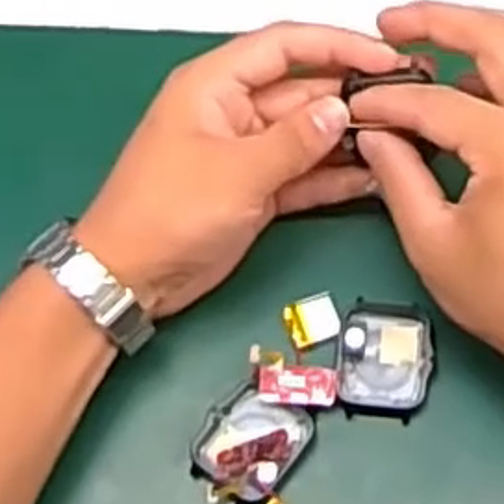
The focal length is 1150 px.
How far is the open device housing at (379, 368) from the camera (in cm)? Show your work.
Opposite edges: (403, 304), (403, 422)
Actual span ≈ 4.9 cm
Apparent span = 422 − 304 = 118 px
Distance from the camera = focal length × actual span ÷ apparent span = 1150 × 4.9 ÷ 118 = 47.8 cm
